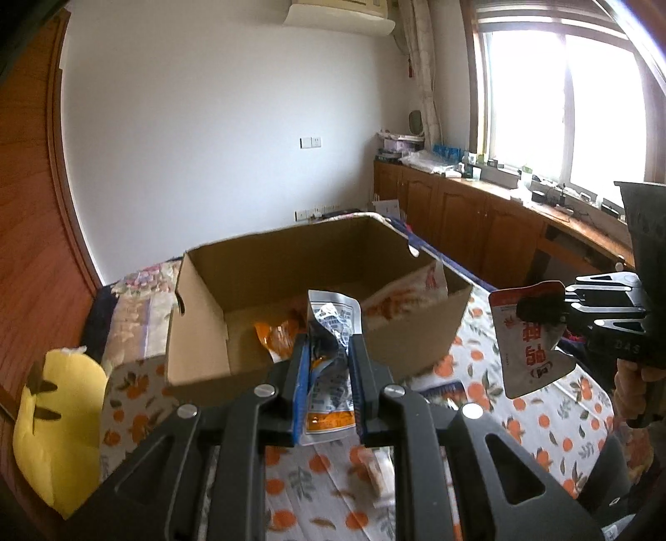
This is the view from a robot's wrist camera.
Query: How far does the camera sit from the spot at (533, 259)?
A) 56.9cm
B) 107.1cm
Result: B)
Query: Can you estimate how far the spot at (463, 160) is from the crinkled silver-and-blue packet at (331, 333)?
A) 199.3cm
B) 90.8cm
C) 41.3cm
D) 437.5cm
Result: A)
Query: i need the depth for the small wrapped snack at (375, 470)
A) 18.7cm
B) 10.2cm
Result: A)
Query: Please report the distance between the lens and the crinkled silver-and-blue packet at (331, 333).
A) 11.7cm
B) 5.8cm
C) 2.9cm
Result: A)
